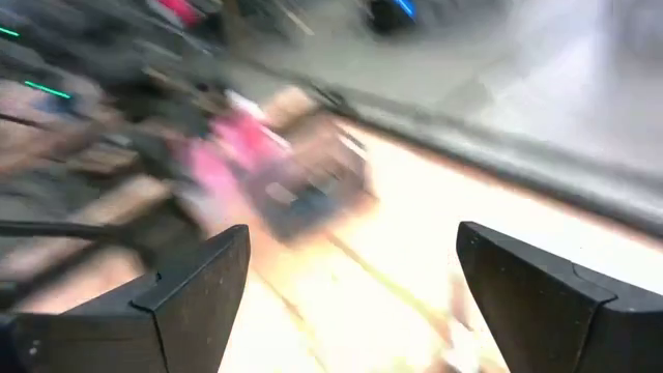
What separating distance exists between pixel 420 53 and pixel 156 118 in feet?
10.025

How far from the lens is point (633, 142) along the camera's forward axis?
61.27 inches

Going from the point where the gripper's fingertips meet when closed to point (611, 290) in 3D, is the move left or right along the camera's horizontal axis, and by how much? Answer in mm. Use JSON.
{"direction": "right", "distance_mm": 44}

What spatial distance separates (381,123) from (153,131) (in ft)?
1.492

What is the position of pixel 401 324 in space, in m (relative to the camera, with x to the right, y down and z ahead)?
(0.081, 0.159, 0.388)

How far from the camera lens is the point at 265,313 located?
442mm

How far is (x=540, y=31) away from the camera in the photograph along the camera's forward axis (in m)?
2.517

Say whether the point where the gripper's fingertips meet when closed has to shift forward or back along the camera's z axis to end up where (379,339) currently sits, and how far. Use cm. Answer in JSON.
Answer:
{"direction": "forward", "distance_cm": 27.3}

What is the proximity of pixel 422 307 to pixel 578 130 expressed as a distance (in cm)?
181.6

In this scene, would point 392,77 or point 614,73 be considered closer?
point 614,73

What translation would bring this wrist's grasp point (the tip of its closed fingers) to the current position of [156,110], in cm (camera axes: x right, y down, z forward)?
(-19.3, -9.9, 24.3)

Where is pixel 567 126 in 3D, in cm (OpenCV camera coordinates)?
(124.8, -31.7, 176.3)

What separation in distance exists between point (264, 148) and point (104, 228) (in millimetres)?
325

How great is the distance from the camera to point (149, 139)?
338mm

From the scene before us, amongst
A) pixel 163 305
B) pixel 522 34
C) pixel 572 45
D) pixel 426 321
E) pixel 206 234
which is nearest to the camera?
pixel 163 305

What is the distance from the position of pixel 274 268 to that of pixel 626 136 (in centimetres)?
189.6

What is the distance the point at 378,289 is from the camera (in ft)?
1.414

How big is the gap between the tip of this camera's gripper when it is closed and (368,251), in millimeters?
382

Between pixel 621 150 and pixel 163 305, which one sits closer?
pixel 163 305

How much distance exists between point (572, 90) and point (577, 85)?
0.065 meters

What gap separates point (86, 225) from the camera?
0.596 metres

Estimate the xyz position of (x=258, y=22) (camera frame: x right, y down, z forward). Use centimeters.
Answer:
(-85.2, -193.3, 393.8)

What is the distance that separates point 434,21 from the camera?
10.481 feet

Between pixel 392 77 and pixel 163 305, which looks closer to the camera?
pixel 163 305

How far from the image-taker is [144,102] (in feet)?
1.139

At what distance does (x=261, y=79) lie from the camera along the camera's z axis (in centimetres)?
344.8

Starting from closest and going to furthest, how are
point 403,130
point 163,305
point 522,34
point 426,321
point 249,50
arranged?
point 163,305 < point 426,321 < point 403,130 < point 522,34 < point 249,50
